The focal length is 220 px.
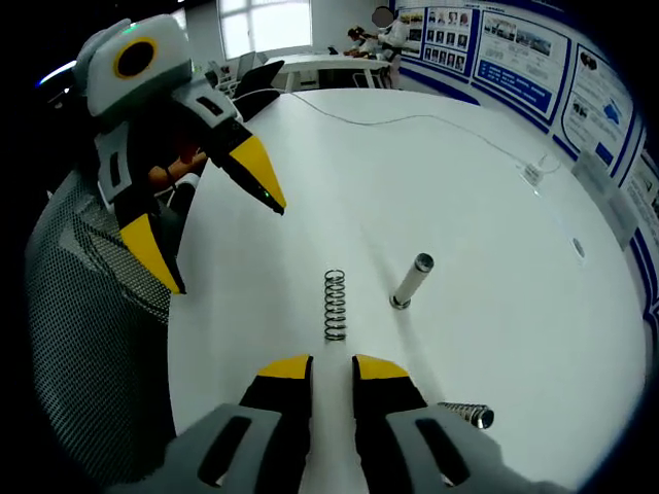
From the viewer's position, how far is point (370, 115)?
38.1cm

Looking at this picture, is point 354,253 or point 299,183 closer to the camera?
point 354,253

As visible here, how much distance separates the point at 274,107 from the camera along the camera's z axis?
1.428 feet

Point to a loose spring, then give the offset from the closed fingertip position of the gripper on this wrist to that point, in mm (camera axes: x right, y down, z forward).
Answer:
[335, 305], offset (-3, -23, 39)

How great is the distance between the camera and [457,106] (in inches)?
20.32

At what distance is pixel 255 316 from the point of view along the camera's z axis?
0.16m

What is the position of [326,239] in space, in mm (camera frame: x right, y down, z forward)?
(-6, -14, 200)

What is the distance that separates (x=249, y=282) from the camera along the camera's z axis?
0.575ft

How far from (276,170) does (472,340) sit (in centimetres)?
28.9

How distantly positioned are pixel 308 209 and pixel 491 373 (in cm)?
23.5

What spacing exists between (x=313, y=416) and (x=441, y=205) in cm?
24.3

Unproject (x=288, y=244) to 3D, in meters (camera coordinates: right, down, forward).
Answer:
(-0.041, -0.009, 0.197)

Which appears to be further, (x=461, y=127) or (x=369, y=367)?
(x=461, y=127)

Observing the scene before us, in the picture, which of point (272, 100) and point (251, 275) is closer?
point (251, 275)

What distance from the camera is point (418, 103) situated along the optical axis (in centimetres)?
47.0

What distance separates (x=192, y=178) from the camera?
0.57m

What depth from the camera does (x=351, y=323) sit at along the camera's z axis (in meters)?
0.16

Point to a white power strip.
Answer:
[532, 173]

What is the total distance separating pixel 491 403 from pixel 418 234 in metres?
0.18
